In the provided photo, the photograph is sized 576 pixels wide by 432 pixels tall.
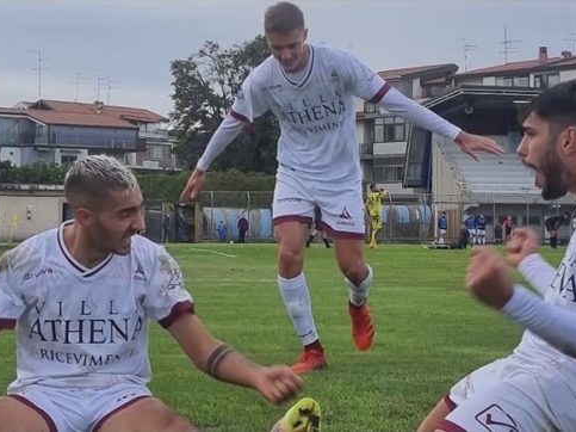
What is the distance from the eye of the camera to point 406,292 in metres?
17.6

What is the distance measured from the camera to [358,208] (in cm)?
865

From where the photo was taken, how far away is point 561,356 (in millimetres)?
3944

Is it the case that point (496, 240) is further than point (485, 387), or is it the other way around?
point (496, 240)

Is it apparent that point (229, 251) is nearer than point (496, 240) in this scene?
Yes

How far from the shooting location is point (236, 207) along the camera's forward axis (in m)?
61.9

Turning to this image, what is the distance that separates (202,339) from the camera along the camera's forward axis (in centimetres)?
475

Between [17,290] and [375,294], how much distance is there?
12.8 metres

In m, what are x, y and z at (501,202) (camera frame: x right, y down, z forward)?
(11.82, -0.76, 61.81)

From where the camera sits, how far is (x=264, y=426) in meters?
6.02

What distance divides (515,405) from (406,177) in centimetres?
7499

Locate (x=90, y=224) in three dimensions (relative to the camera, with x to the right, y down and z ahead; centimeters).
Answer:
(-81, 4, 462)

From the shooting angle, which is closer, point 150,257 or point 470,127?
point 150,257

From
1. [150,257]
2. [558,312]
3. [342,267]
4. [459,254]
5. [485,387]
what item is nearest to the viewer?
[558,312]

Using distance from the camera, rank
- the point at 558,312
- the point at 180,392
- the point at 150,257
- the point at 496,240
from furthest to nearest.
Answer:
the point at 496,240 → the point at 180,392 → the point at 150,257 → the point at 558,312

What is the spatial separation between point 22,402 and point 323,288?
13911mm

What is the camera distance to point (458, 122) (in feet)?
238

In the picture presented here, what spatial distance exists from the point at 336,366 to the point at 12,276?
4.11m

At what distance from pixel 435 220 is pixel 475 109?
459 inches

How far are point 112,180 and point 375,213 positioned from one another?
38.1 meters

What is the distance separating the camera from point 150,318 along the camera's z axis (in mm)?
4882

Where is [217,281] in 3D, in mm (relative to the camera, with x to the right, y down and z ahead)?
(-1269, 1174, 20346)

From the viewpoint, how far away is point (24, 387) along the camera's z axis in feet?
15.4
